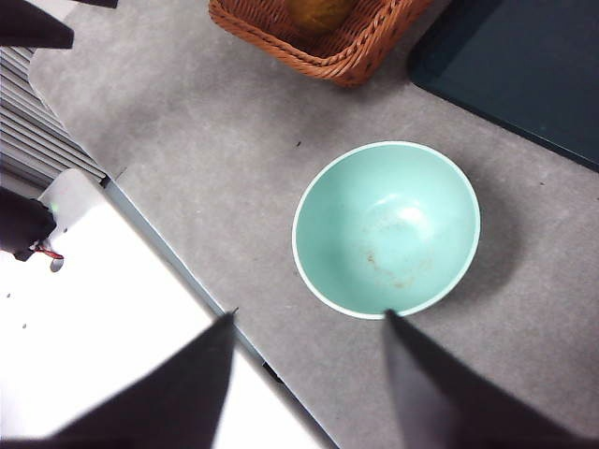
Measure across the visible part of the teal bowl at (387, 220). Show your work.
Actual size ≈ 12.0 cm
Edges: (293, 230), (479, 230)
Size in pixels = 479 − 293 = 186 px
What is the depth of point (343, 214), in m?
0.32
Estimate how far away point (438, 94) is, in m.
0.34
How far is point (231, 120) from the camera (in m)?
0.43
